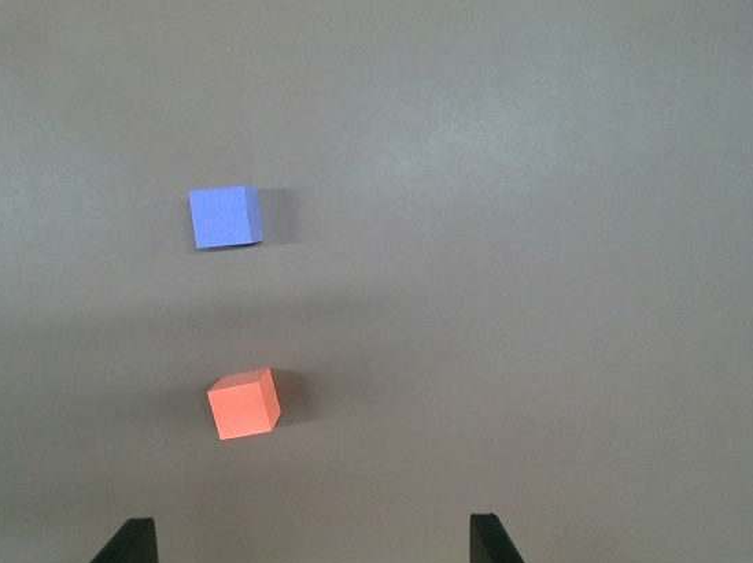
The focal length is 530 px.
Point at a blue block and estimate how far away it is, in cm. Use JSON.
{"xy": [225, 213], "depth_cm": 55.5}
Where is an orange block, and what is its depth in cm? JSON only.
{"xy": [243, 400], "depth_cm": 60.0}
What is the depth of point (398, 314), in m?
0.630
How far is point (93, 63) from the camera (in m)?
0.588
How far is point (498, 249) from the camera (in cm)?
60.7
